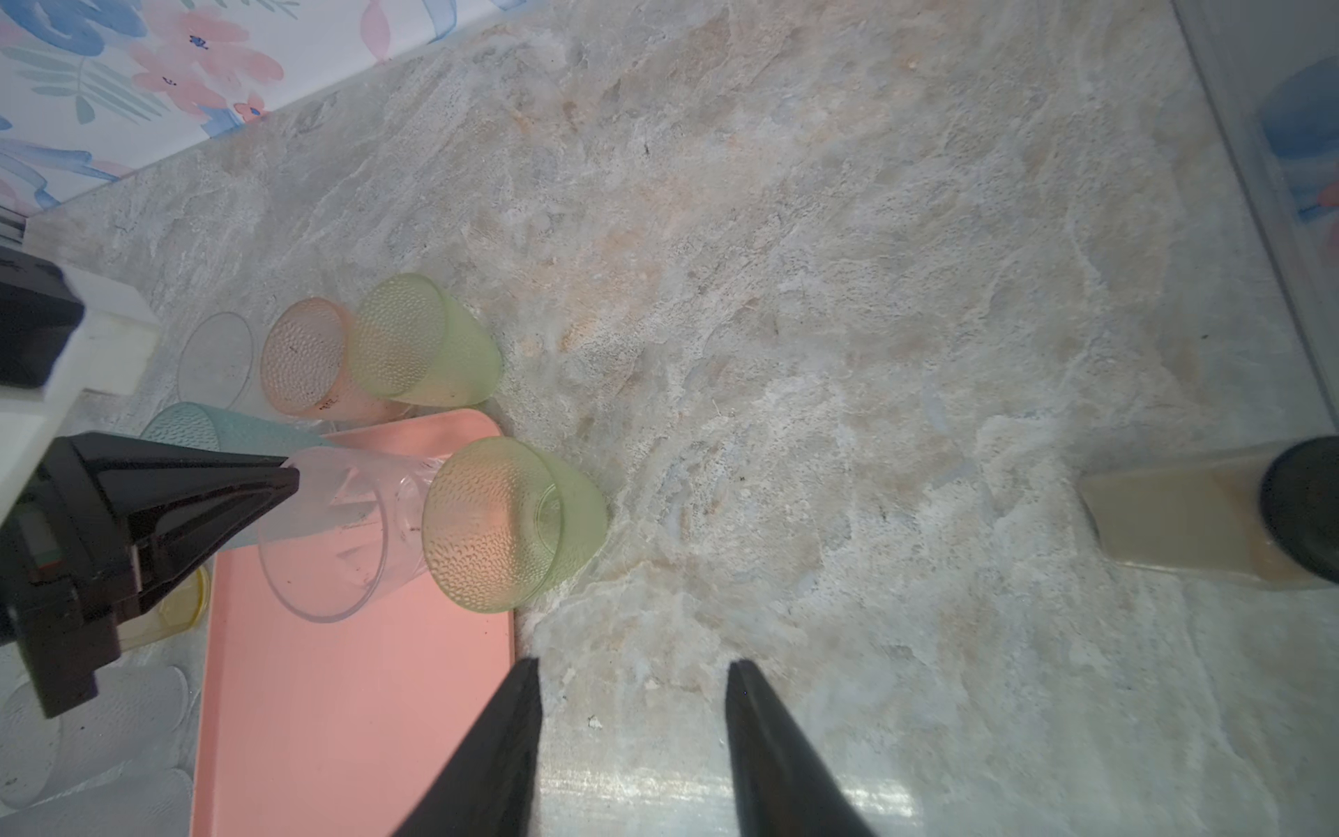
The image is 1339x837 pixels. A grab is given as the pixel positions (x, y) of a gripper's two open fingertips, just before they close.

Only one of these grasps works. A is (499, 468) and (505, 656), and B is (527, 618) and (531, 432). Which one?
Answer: B

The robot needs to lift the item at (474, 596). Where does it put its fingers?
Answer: [[519, 618], [524, 432]]

